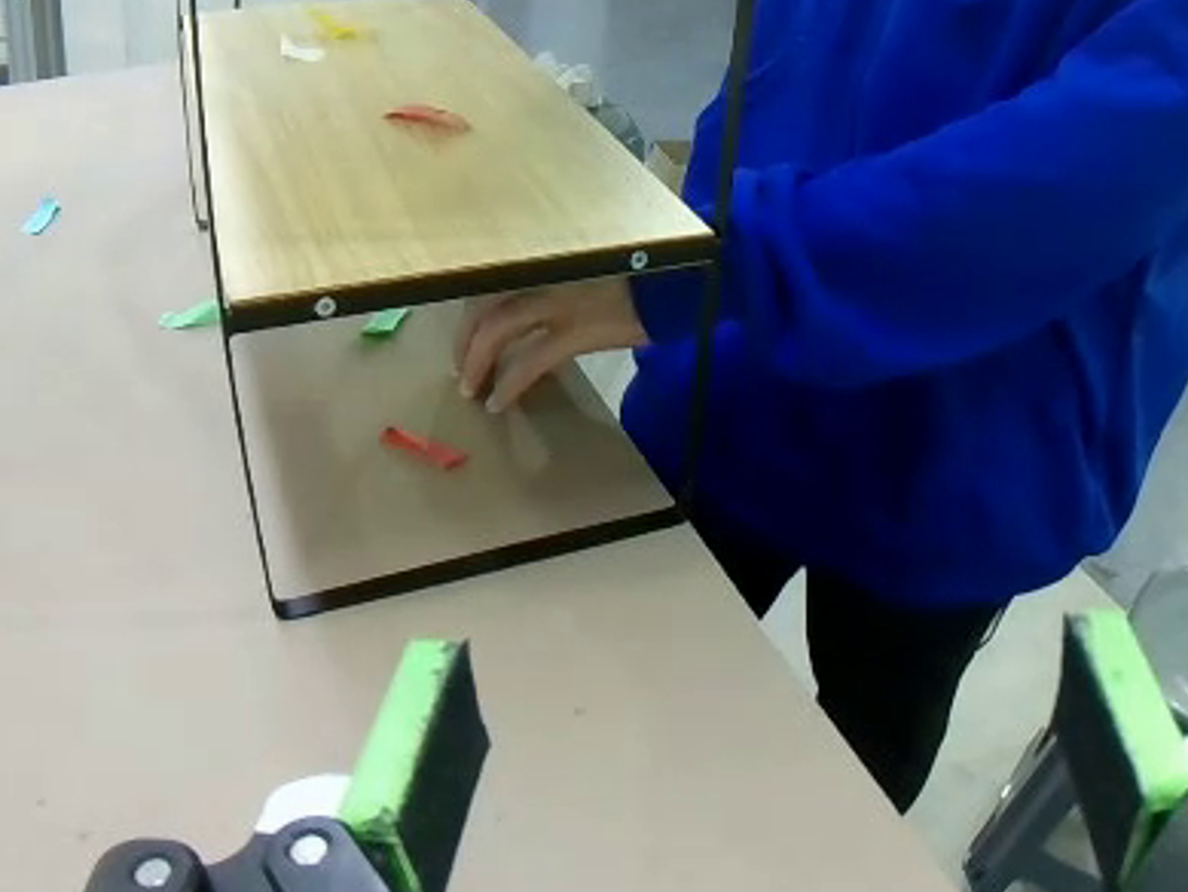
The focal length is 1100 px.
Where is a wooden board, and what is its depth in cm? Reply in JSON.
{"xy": [349, 508], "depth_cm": 52.1}
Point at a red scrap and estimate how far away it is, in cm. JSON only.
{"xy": [398, 438], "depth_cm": 57.4}
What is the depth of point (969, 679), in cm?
159.1
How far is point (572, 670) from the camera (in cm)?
45.7
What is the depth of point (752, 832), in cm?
39.6
